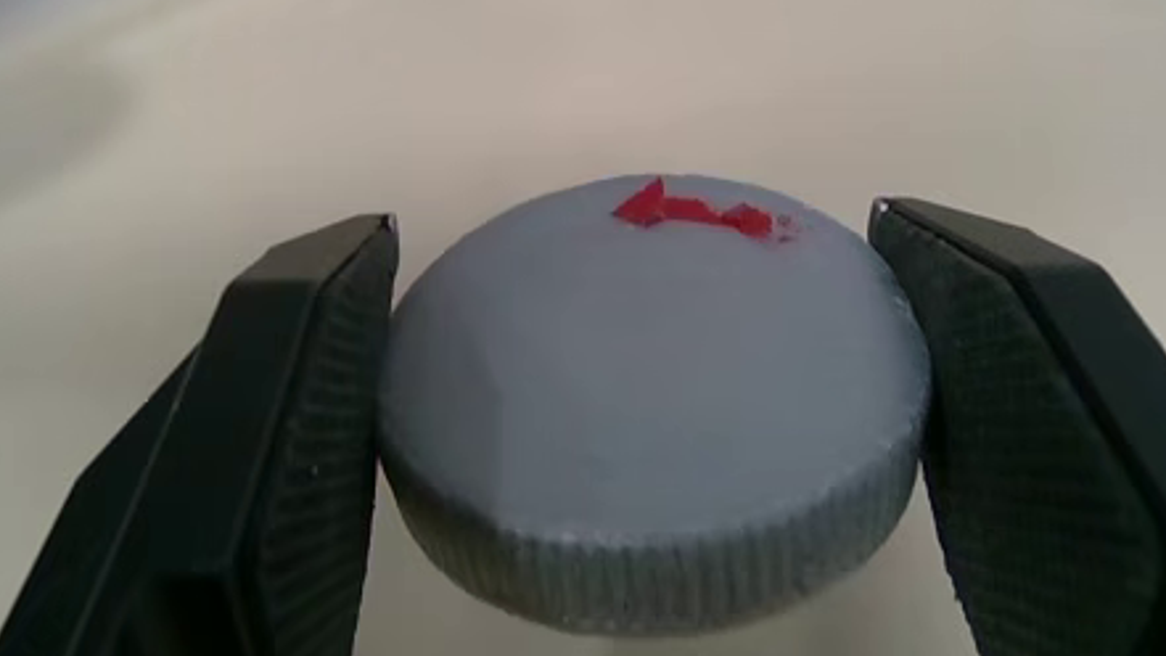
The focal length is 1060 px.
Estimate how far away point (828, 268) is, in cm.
9.3
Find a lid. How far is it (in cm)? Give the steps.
Location: (651, 390)
Opposite edges: (379, 406), (926, 406)
Span in pixels = 926 − 379 = 547 px
True span ≈ 4.3 cm
Depth = focal length × true span ÷ span in pixels = 1060 × 4.3 ÷ 547 = 8.3 cm
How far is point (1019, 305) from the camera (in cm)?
7.3
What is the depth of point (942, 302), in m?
0.085
